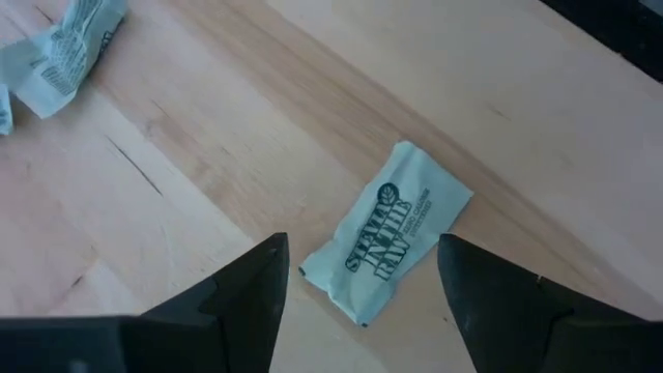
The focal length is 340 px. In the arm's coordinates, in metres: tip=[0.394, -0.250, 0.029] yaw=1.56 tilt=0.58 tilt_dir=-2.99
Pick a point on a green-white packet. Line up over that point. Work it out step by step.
Green-white packet: at (412, 200)
Going straight down, the gripper lands at: (365, 249)
Error right in the picture ≈ 0.018 m
Error up in the picture ≈ 0.017 m
Picture right, in the arm's axes = (cos(yaw), sin(yaw)) = (cos(1.56), sin(1.56)) = (0.011, 1.000)
Picture up, in the arm's axes = (-sin(yaw), cos(yaw)) = (-1.000, 0.011)
Move = error right * picture right + error up * picture up = 0.018 * (0.011, 1.000) + 0.017 * (-1.000, 0.011) = (-0.017, 0.018) m
Target = tip + move = (0.394, -0.250) + (-0.017, 0.018) = (0.377, -0.232) m
Length of the move = sqrt((-0.017)^2 + 0.018^2) = 0.025 m
Lined up to begin with (within 0.02 m)? 0.025 >= 0.02, so no
